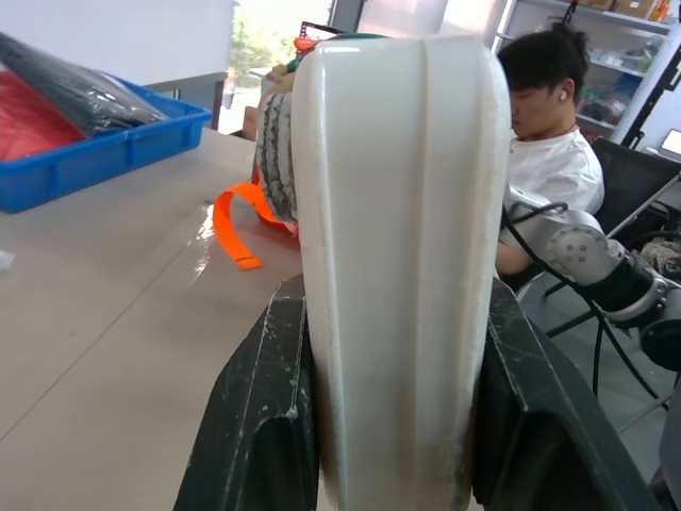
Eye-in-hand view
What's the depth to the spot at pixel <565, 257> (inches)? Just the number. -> 15.6
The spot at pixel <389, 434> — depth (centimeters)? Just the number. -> 6.5
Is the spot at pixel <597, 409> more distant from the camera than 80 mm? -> no
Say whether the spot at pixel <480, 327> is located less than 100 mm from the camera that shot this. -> yes
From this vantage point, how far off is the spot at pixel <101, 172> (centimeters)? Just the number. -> 53.4
